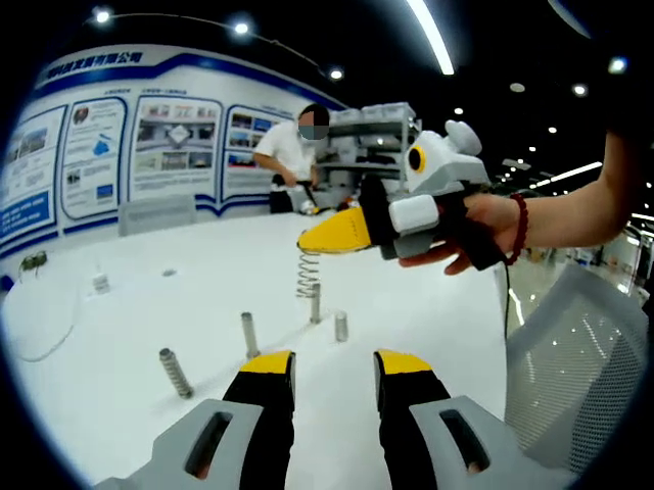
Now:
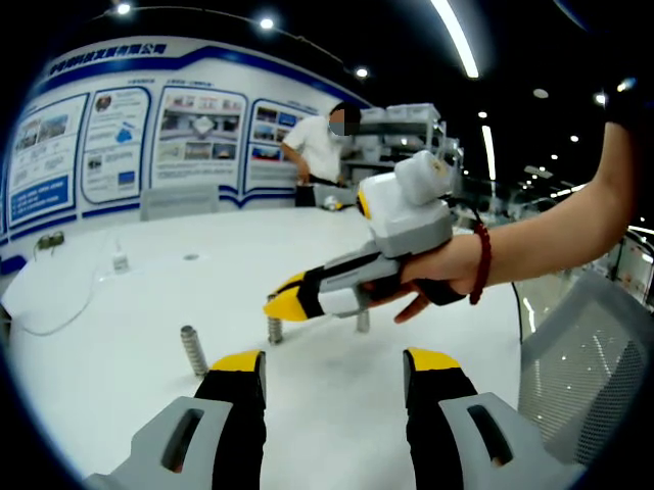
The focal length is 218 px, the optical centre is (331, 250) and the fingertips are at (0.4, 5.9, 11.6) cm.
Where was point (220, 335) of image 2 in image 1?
[200, 354]
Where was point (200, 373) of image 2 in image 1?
[184, 392]
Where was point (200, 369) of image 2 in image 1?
[183, 389]
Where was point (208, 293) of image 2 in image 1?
[187, 311]
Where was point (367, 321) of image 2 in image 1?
[346, 330]
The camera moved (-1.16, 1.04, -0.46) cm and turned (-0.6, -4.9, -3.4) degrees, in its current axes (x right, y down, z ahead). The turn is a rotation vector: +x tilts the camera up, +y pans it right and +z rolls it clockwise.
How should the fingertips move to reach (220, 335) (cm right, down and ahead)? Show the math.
In image 1: (200, 354)
Lens distortion: too large to triangulate
Depth ~ 21.6 cm
Right of the camera ~ -13.0 cm
Down from the camera ~ 9.9 cm
Offset = (right, down, depth) - fingertips = (-13.0, 9.9, 21.6) - (0.4, 5.9, 11.6) = (-13.4, 4.0, 10.0) cm
Is that point where the fingertips would close? no
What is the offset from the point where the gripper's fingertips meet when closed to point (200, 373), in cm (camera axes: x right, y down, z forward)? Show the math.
In image 1: (184, 392)
Lens distortion: too large to triangulate
Depth ~ 15.1 cm
Right of the camera ~ -12.1 cm
Down from the camera ~ 11.4 cm
Offset = (right, down, depth) - fingertips = (-12.1, 11.4, 15.1) - (0.4, 5.9, 11.6) = (-12.5, 5.5, 3.5) cm
Is that point where the fingertips would close? no
